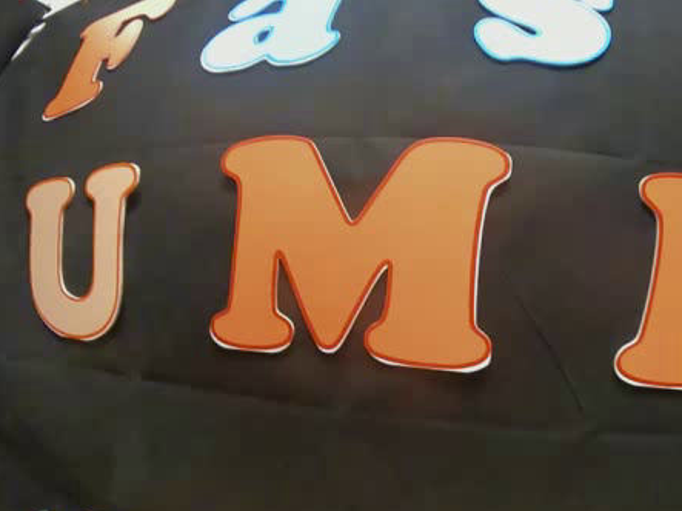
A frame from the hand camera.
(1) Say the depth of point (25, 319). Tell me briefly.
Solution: Point (25, 319) has a depth from the camera of 0.783m.
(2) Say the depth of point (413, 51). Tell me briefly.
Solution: Point (413, 51) has a depth from the camera of 0.577m.
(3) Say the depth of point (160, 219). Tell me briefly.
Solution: Point (160, 219) has a depth from the camera of 0.674m.
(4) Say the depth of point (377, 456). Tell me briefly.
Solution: Point (377, 456) has a depth from the camera of 0.570m.
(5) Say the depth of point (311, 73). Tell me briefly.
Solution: Point (311, 73) has a depth from the camera of 0.616m.
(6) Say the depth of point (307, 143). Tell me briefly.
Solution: Point (307, 143) has a depth from the camera of 0.604m.
